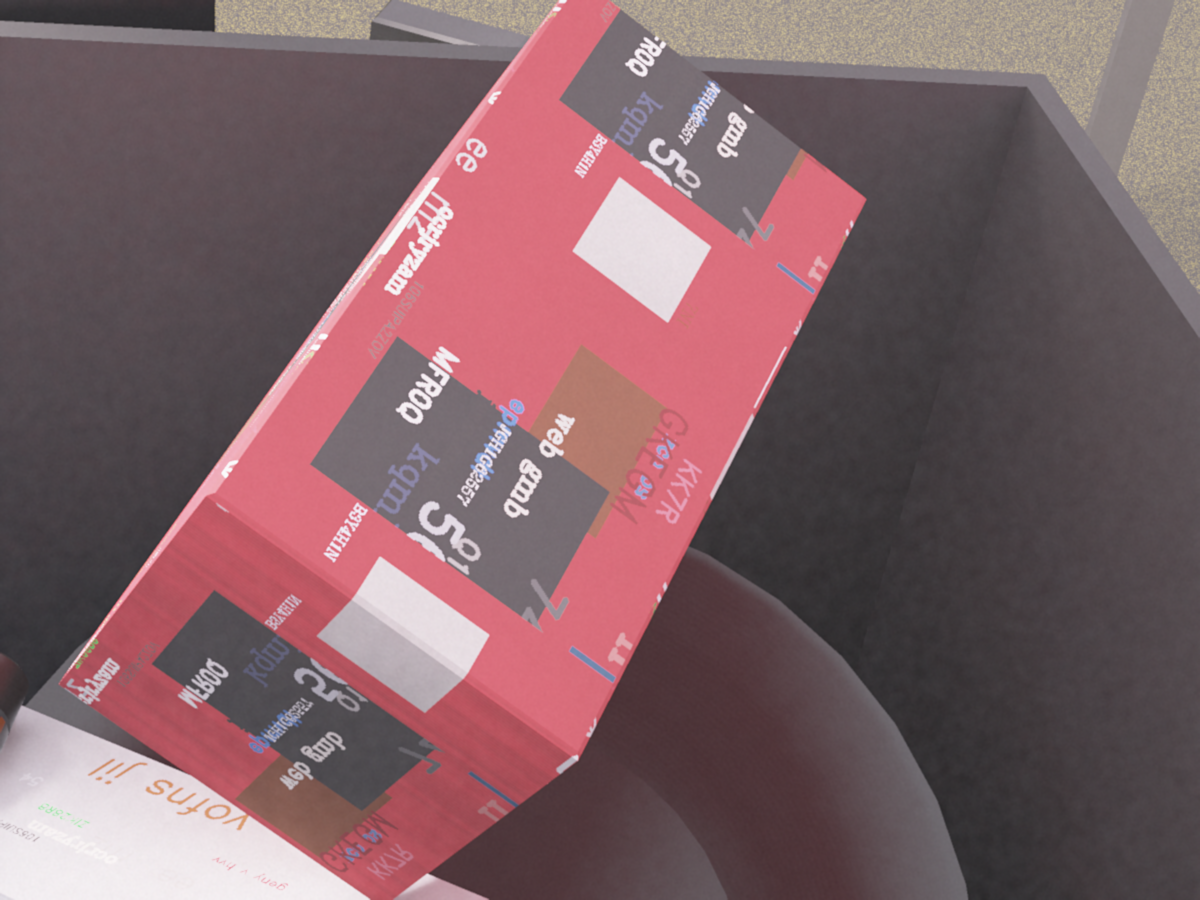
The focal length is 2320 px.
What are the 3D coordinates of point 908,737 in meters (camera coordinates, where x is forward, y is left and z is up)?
(0.576, -0.077, -0.071)

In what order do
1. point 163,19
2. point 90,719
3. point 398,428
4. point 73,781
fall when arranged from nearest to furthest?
point 398,428 < point 73,781 < point 90,719 < point 163,19

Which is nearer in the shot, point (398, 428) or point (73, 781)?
point (398, 428)

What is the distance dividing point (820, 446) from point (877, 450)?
1.5 centimetres

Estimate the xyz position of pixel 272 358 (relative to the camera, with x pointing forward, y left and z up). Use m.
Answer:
(0.516, 0.073, 0.020)

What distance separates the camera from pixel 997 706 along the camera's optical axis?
0.524m

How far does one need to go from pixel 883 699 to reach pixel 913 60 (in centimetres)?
269.3

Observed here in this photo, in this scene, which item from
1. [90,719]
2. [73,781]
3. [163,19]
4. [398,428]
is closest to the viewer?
[398,428]

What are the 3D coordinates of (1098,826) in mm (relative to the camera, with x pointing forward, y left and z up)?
(474, -102, -77)

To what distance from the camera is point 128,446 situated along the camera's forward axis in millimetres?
523

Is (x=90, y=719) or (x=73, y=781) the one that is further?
(x=90, y=719)

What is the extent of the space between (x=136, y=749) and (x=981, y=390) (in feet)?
0.675

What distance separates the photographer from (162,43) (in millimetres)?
465

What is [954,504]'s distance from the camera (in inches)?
21.59

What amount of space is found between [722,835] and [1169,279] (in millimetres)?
144

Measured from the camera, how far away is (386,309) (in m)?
0.353

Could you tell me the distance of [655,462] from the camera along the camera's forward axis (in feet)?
1.195

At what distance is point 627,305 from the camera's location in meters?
0.377

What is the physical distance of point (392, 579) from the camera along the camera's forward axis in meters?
0.331

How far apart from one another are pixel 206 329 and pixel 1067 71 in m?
2.876

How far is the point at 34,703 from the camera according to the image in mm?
477

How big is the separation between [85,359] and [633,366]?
180 mm
